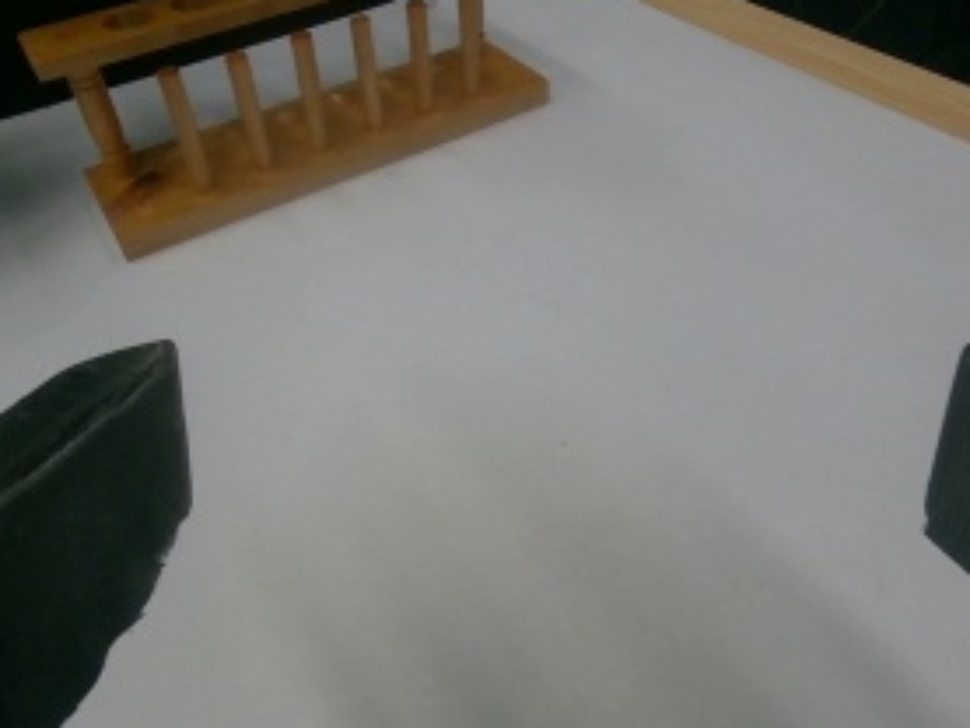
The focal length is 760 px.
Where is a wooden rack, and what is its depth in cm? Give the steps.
Pixel: (176, 187)
Opposite edges: (95, 140), (480, 35)
Size in pixels = √((480 − 95)² + (140 − 35)²) = 399 px
Physical size ≈ 20.0 cm
Distance from the camera = focal length × physical size / size in pixels = 760 × 20.0 / 399 = 38.1 cm
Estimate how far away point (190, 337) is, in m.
0.311
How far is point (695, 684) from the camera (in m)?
0.205
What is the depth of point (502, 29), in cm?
51.1
